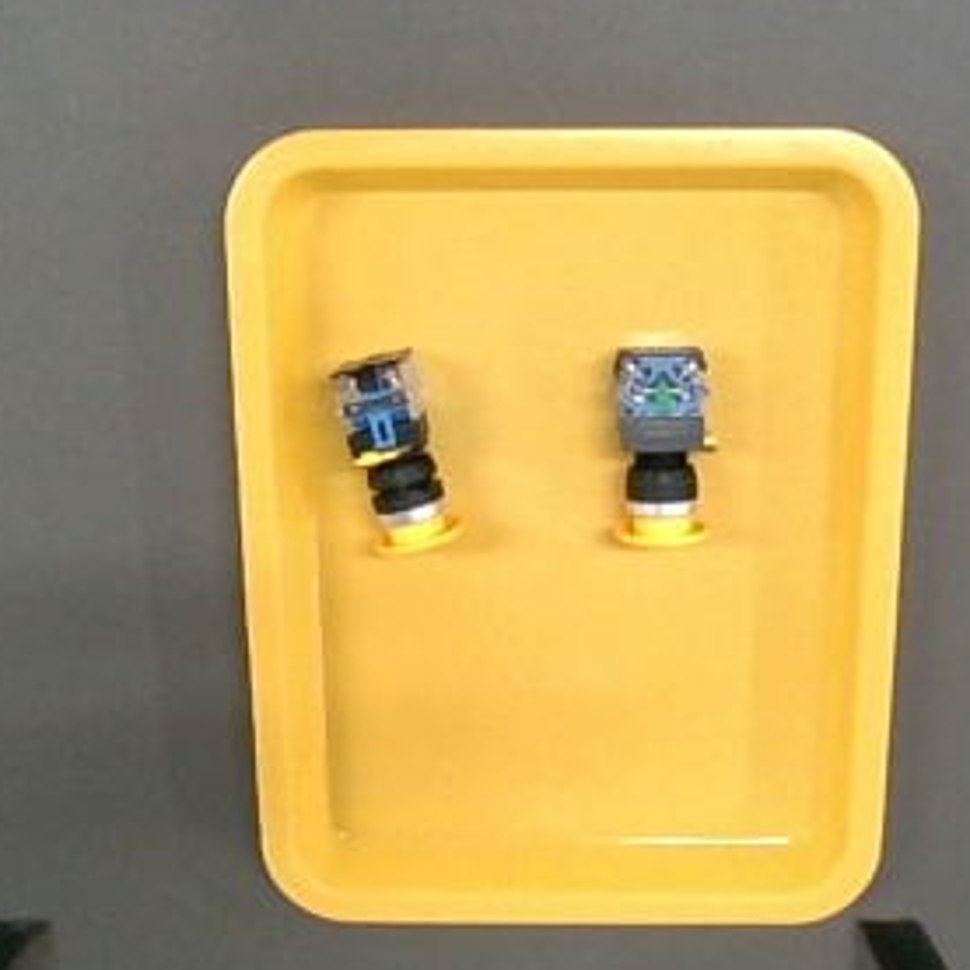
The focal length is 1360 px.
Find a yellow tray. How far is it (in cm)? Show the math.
Location: (534, 716)
Edge pixels: (572, 131), (572, 919)
Span in pixels = 919 − 131 = 788 px
Real span ≈ 32.9 cm
Distance from the camera = focal length × real span / span in pixels = 1360 × 32.9 / 788 = 56.8 cm
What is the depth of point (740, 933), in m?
0.61
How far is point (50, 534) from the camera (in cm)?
58.0
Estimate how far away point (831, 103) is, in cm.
52.6
